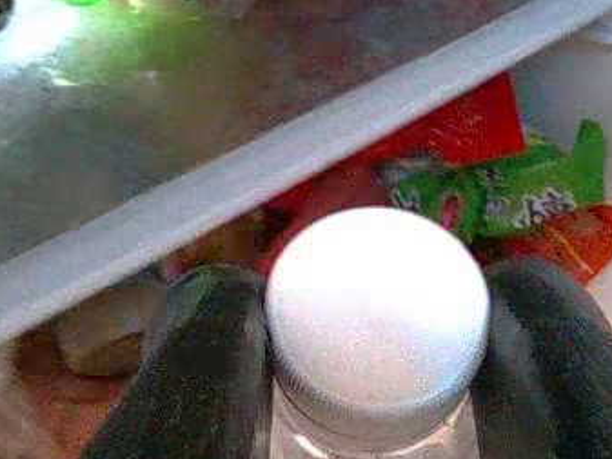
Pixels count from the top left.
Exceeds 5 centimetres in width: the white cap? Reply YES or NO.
NO
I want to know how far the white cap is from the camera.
9.1 centimetres
